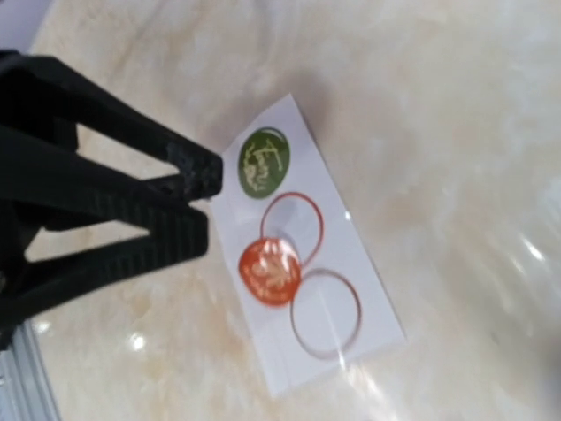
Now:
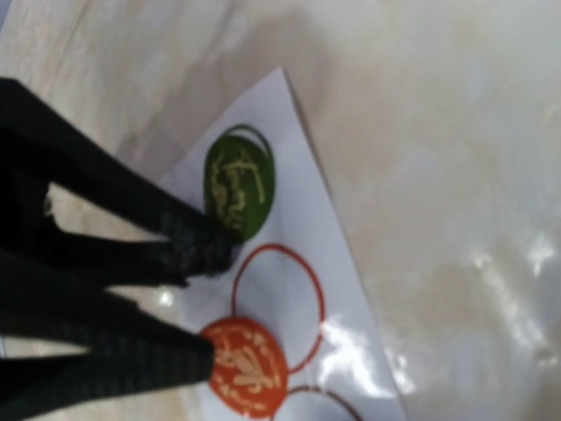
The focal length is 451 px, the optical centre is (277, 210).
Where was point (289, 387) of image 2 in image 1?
[302, 276]
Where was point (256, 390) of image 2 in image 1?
[281, 286]
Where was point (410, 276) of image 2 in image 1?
[369, 195]
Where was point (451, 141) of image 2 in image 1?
[388, 126]
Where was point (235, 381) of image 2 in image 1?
[267, 284]
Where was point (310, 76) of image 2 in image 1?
[310, 97]
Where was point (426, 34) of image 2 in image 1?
[374, 72]
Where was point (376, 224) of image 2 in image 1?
[350, 172]
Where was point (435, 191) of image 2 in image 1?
[380, 151]
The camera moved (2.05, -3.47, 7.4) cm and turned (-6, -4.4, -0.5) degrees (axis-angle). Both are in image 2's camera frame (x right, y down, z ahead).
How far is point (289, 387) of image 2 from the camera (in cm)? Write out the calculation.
Same point in image 1: (302, 276)
Lens distortion: too large to triangulate
Depth ≈ 10.3 cm
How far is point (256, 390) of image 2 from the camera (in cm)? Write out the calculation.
Same point in image 1: (281, 286)
Lens distortion: too large to triangulate
Depth ≈ 10.8 cm
